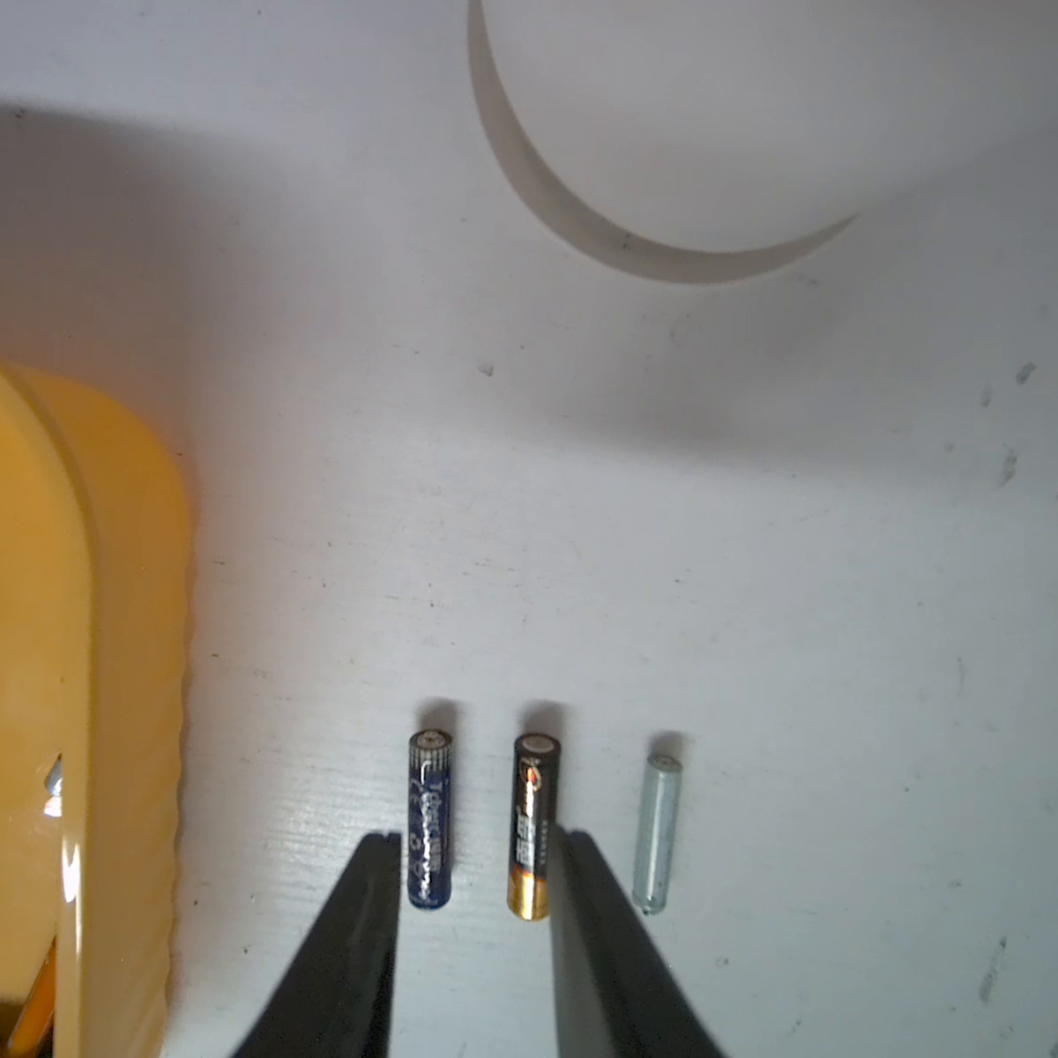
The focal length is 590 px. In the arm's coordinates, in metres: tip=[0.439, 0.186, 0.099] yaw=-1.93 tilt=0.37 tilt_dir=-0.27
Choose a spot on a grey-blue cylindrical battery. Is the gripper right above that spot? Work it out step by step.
Grey-blue cylindrical battery: at (428, 747)
Going straight down, the gripper lands at: (477, 676)
Error right in the picture ~ -0.015 m
Error up in the picture ~ -0.017 m
Picture right, in the arm's axes = (cos(yaw), sin(yaw)) = (cos(-1.93), sin(-1.93)) = (-0.352, -0.936)
Picture up, in the arm's axes = (-sin(yaw), cos(yaw)) = (0.936, -0.352)
Move = error right * picture right + error up * picture up = -0.015 * (-0.352, -0.936) + (-0.017) * (0.936, -0.352) = (-0.011, 0.020) m
New position = tip + move = (0.439, 0.186) + (-0.011, 0.020) = (0.428, 0.206) m
Length of the move = sqrt((-0.011)**2 + 0.020**2) = 0.023 m
Lined up (within 0.02 m)? 0.023 >= 0.02, so no
